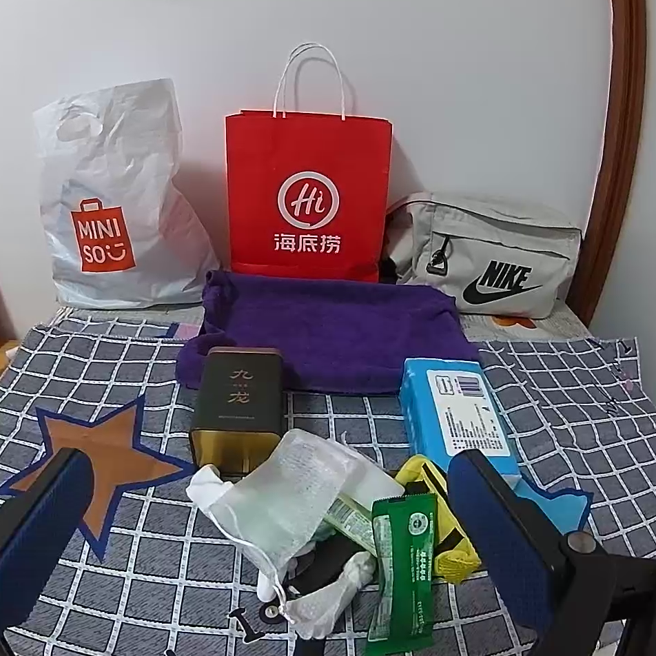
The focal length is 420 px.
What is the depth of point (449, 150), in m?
0.630
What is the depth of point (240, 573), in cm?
28.9
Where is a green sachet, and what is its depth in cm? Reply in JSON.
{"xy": [406, 570], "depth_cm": 25.4}
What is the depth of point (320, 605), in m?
0.248
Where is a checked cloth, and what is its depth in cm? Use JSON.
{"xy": [114, 597], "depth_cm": 26.2}
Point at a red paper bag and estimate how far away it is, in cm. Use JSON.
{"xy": [310, 191], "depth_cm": 56.1}
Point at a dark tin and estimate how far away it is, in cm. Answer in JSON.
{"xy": [241, 404], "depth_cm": 36.5}
